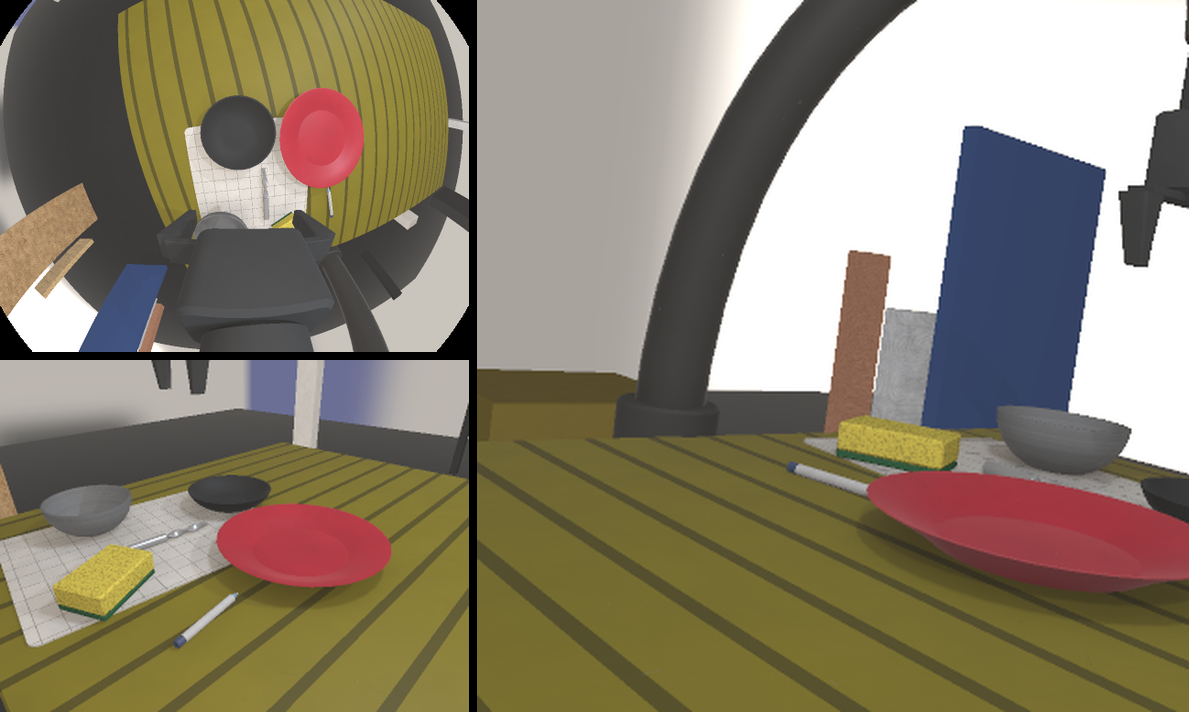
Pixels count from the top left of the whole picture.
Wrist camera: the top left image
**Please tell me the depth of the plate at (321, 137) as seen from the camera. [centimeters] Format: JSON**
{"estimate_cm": 31}

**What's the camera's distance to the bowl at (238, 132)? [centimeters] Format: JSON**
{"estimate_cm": 31}

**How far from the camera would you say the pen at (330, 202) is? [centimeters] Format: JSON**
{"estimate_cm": 36}

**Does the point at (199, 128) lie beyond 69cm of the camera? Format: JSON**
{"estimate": false}

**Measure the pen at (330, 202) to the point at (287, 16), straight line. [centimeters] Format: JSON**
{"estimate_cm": 45}

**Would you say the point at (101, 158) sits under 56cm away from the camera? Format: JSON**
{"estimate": false}

